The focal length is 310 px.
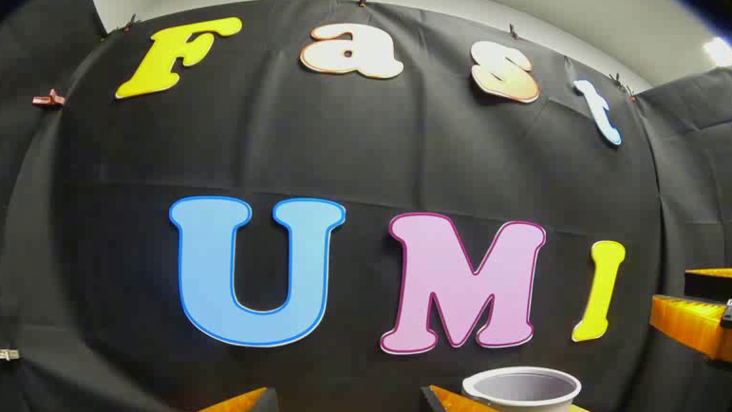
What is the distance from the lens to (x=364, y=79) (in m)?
0.588

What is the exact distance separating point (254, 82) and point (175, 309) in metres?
0.529

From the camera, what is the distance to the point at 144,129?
506 millimetres

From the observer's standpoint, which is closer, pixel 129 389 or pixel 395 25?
pixel 129 389

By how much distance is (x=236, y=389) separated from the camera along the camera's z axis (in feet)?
1.454

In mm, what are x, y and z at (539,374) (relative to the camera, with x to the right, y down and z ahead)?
(359, 360, 444)

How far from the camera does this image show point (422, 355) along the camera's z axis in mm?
497

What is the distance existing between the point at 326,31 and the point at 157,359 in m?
0.891

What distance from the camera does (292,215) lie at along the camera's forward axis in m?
0.506

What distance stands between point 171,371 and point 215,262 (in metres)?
0.285

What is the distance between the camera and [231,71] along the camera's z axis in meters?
0.556

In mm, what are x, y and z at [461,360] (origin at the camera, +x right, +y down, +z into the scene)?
(196, 336, 504)

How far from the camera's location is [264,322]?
1.518 ft

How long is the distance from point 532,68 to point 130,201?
103.5 centimetres

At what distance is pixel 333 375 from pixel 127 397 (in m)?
0.494

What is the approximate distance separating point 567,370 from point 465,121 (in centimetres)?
70.7

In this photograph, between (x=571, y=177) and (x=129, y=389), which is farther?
(x=571, y=177)

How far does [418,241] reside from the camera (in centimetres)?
53.3

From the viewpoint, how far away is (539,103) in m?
0.645

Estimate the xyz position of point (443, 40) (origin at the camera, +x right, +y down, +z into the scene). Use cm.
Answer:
(19.8, -48.6, 65.0)
